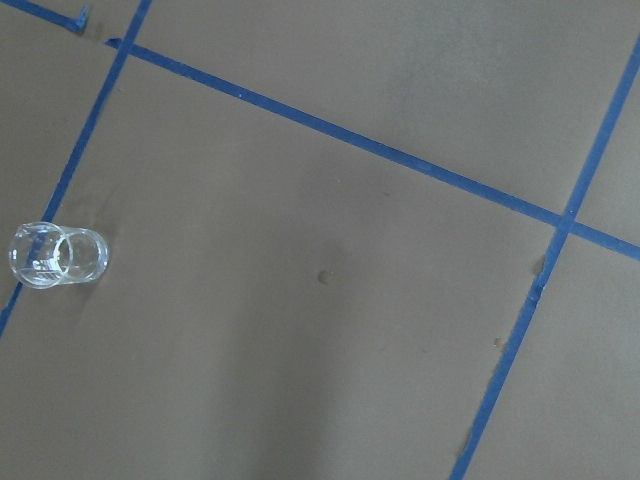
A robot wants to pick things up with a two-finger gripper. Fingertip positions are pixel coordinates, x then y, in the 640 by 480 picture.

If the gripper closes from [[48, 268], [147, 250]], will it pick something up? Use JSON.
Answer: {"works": false, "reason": "finger_hits_object"}

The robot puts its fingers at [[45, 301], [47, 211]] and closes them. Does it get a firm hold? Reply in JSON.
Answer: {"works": true}

